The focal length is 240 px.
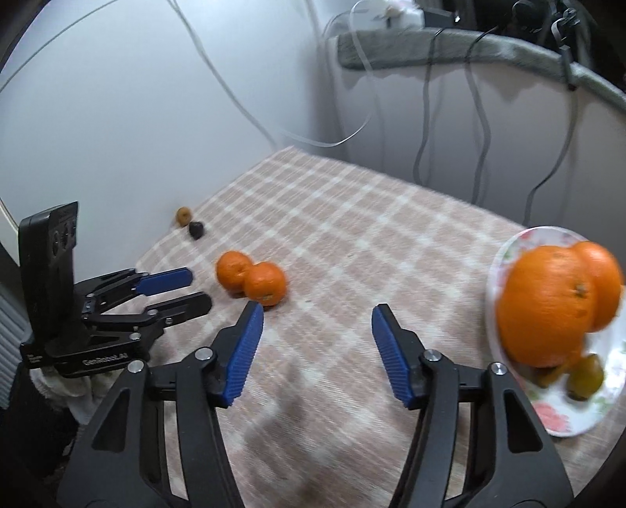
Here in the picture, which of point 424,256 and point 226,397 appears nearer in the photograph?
point 226,397

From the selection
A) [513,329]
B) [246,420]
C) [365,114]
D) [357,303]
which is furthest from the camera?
[365,114]

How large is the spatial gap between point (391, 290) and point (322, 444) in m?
0.130

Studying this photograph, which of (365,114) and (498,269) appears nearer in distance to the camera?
(498,269)

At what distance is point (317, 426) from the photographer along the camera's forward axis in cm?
12.7

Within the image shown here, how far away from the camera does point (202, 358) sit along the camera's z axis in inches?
2.80

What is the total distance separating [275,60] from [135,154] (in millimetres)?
285

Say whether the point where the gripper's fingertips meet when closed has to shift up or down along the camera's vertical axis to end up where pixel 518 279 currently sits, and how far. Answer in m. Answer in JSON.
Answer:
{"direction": "up", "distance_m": 0.019}

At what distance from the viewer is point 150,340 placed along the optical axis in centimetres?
11.8

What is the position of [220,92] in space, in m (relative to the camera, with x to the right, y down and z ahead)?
(-0.148, -0.245, 0.301)

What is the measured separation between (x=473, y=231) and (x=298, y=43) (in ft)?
1.459

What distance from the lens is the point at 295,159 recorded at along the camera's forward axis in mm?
375

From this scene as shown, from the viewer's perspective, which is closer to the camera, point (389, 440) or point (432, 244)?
point (389, 440)

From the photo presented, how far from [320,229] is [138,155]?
10.99 inches

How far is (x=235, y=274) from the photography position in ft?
0.675

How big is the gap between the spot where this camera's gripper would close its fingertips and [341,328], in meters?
0.057

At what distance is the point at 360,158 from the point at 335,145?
0.068m

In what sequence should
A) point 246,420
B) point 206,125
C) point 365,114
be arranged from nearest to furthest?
point 246,420 → point 206,125 → point 365,114

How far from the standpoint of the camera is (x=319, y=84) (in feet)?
1.394

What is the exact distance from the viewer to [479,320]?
149 millimetres

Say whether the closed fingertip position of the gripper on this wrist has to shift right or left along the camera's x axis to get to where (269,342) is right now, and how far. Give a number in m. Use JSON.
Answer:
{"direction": "left", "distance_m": 0.038}

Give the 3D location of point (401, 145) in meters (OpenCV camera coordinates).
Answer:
(0.176, -0.209, 0.438)

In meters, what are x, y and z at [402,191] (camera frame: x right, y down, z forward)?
(0.101, -0.066, 0.263)

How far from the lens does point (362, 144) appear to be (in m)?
0.508

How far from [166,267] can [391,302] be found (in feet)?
0.890

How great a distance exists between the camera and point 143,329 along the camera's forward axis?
121 millimetres

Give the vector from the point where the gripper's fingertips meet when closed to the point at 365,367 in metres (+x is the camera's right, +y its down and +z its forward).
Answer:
(0.034, 0.048, 0.023)
